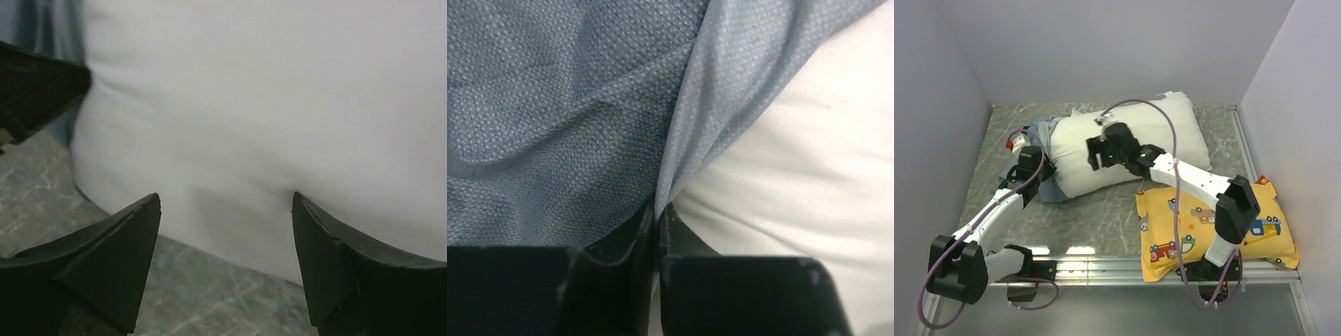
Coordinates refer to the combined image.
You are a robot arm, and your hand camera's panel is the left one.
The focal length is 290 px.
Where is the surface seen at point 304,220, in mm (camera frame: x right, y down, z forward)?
(35, 22, 123)

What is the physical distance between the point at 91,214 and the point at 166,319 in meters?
0.161

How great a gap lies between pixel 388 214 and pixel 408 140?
1.78 inches

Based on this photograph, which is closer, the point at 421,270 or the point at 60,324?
the point at 421,270

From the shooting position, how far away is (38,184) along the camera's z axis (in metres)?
0.405

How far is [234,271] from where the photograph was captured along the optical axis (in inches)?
12.85

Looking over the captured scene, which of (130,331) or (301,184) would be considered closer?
(130,331)

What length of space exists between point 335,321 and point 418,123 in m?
0.111

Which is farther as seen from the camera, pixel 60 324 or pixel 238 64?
pixel 238 64

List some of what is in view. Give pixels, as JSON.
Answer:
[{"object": "pillow", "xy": [274, 99]}]

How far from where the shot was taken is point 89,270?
82 millimetres

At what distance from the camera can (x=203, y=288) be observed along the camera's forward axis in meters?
0.334

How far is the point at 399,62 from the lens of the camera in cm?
13.2

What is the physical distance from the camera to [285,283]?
31.2 cm

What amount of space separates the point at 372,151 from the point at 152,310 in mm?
307

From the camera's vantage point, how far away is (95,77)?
22.5 cm

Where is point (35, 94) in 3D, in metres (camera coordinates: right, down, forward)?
(-0.131, -0.052, 0.208)

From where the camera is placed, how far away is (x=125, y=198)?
241 millimetres
